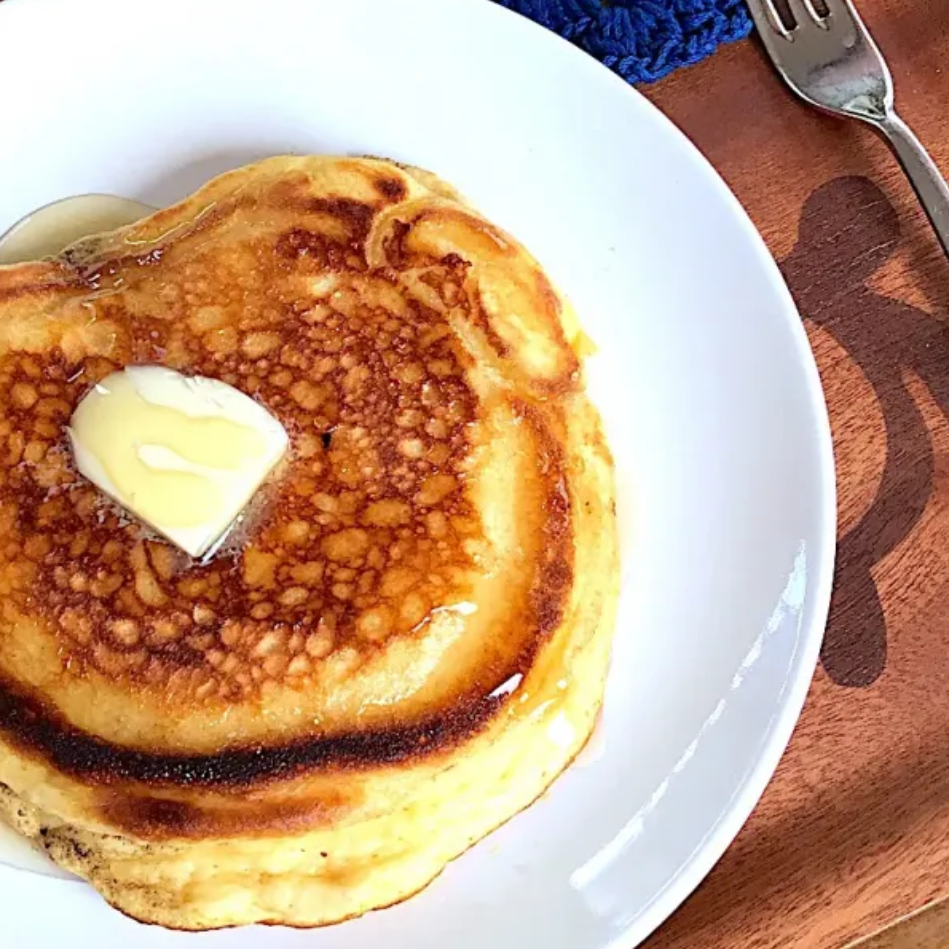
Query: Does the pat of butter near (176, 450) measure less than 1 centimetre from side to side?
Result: No
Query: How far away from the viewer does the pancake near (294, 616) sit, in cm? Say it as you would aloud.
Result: Forty-one centimetres
